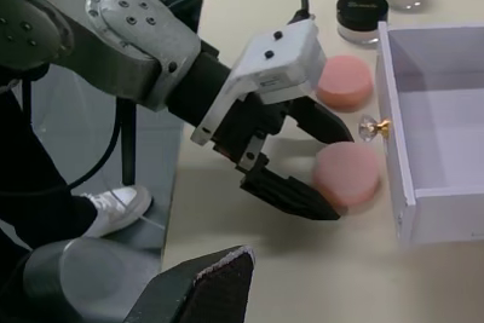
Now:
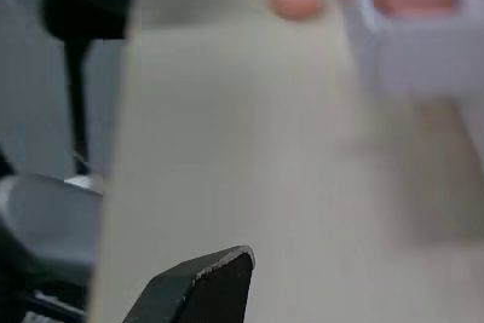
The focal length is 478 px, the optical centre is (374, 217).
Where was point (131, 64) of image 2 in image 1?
[183, 143]
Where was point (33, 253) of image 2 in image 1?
[81, 313]
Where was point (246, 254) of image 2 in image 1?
on the gripper
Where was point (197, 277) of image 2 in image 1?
on the gripper
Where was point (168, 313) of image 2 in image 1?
on the gripper
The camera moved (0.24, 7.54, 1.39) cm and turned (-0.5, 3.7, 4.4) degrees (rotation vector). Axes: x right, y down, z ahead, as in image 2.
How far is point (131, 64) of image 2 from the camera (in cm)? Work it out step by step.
Same point in image 1: (183, 143)
Lens distortion: small
Corrected for the turn = (183, 143) rotated by (0.5, -3.7, -4.4) degrees = (140, 153)
Shift in y = 153 - 64 = 89 px
Pixels from centre = 153 - 217 = -64 px
Depth = (focal length * move down - pixels from centre * move ahead) / shift = (478 * 7.54 - (-64) * 1.39) / 89 = (3604.12 - (-88.96)) / 89 = 3693.08 / 89 = 41.5 cm
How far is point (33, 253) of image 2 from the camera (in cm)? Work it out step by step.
Same point in image 1: (81, 313)
Lens distortion: too large to triangulate
Depth by eye ~ 40.2 cm
